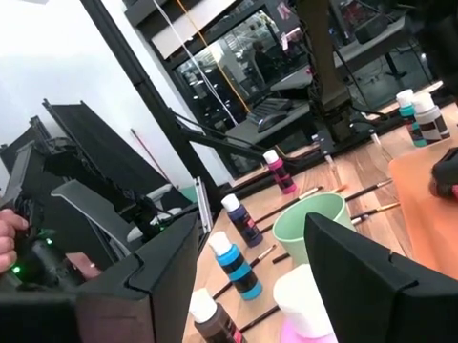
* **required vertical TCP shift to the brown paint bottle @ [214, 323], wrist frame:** 7.5 inches down
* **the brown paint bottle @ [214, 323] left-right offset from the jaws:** 1.0 inches to the left
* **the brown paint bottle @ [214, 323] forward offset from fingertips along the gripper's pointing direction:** 5.4 inches
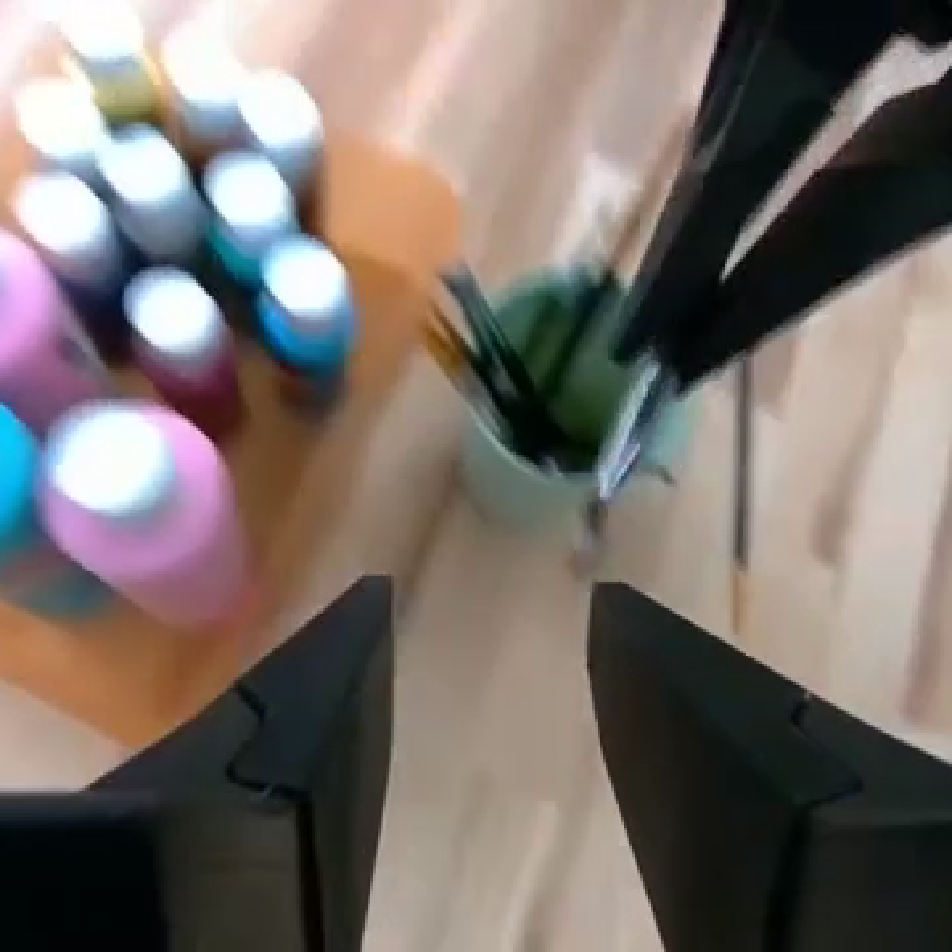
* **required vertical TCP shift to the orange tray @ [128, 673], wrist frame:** 5.6 inches down
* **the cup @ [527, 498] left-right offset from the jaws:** 1.3 inches to the right
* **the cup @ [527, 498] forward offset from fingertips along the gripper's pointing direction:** 8.7 inches
